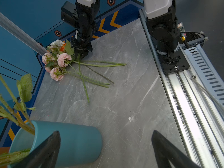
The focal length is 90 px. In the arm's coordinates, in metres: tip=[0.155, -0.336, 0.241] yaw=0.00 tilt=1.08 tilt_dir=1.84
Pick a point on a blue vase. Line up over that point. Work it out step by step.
Blue vase: at (70, 142)
Going straight down, the gripper lands at: (141, 141)
Gap right in the picture ≈ -0.125 m
Gap up in the picture ≈ -0.002 m
Picture right, in the arm's axes = (cos(yaw), sin(yaw)) = (cos(0.00), sin(0.00)) = (1.000, 0.000)
Picture up, in the arm's axes = (-sin(yaw), cos(yaw)) = (0.000, 1.000)
Move = gap right × picture right + gap up × picture up = -0.125 × (1.000, 0.000) + (-0.002) × (0.000, 1.000) = (-0.125, -0.002) m
New position = tip + move = (0.155, -0.336) + (-0.125, -0.002) = (0.030, -0.338) m
Length of the move = √((-0.125)² + (-0.002)²) = 0.125 m
Already lined up (within 0.02 m)? 0.125 ≥ 0.02, so no
